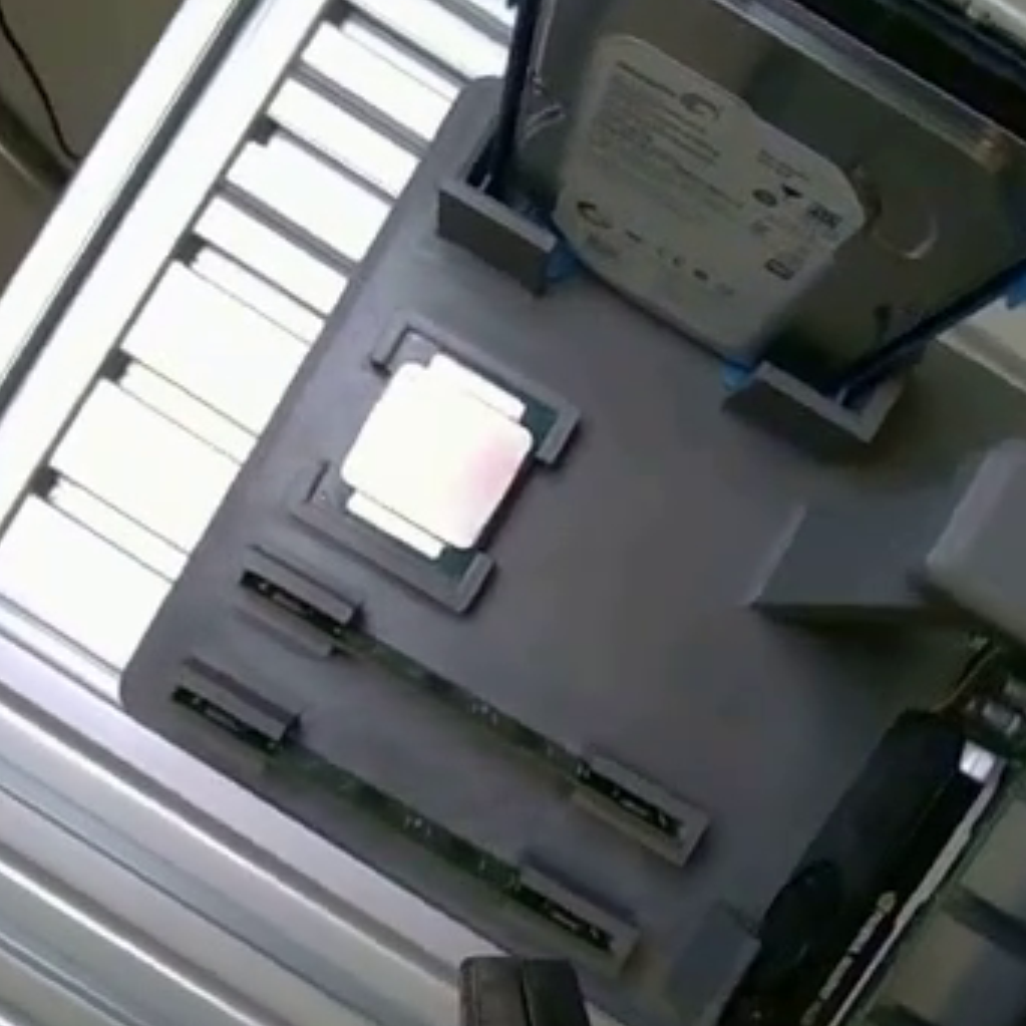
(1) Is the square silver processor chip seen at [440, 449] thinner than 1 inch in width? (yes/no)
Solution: No
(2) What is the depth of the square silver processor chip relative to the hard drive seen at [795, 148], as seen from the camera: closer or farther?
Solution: farther
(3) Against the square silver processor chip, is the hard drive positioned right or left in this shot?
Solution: right
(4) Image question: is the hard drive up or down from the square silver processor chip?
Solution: up
